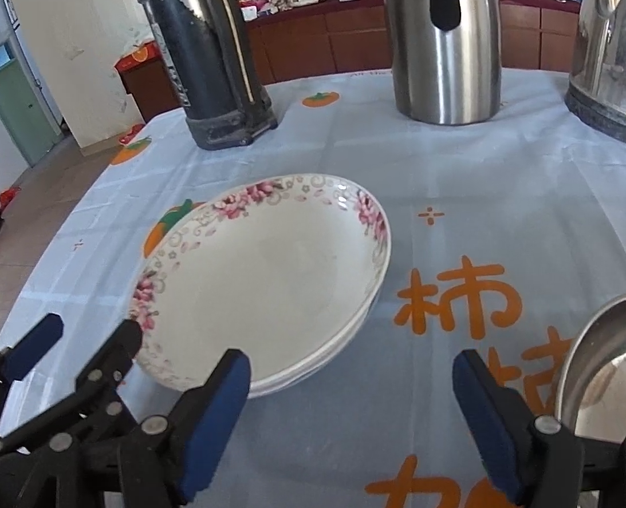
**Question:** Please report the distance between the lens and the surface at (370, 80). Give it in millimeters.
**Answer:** 484mm

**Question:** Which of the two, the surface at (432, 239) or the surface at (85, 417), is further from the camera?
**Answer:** the surface at (432, 239)

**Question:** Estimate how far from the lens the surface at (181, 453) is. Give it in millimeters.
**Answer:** 67mm

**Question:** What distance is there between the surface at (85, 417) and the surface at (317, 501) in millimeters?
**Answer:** 118mm

